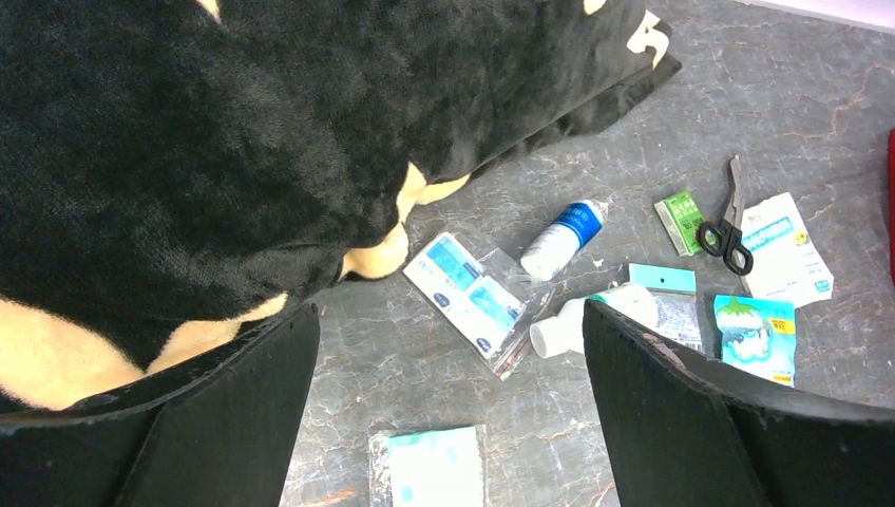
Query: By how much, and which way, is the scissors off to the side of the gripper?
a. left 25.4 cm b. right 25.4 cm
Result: b
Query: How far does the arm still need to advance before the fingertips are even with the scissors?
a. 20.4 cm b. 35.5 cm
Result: a
